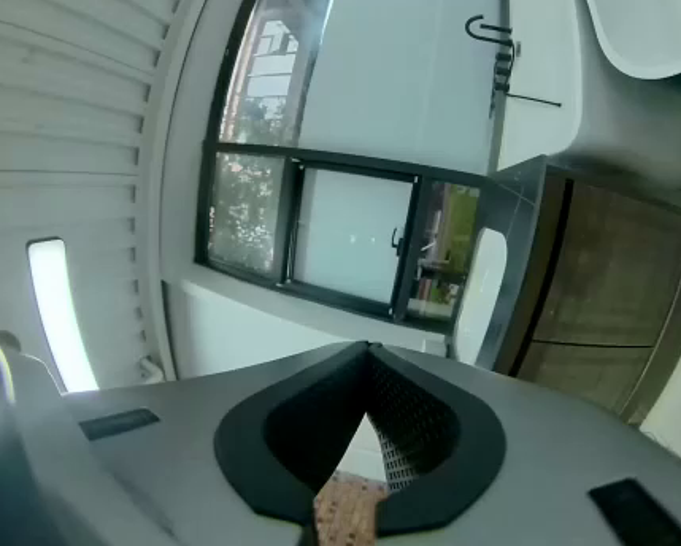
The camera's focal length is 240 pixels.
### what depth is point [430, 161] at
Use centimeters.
150 cm

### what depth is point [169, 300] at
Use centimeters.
238 cm

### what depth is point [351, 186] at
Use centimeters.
173 cm

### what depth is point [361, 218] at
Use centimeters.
177 cm

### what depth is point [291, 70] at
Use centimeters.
165 cm

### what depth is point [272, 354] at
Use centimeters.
197 cm

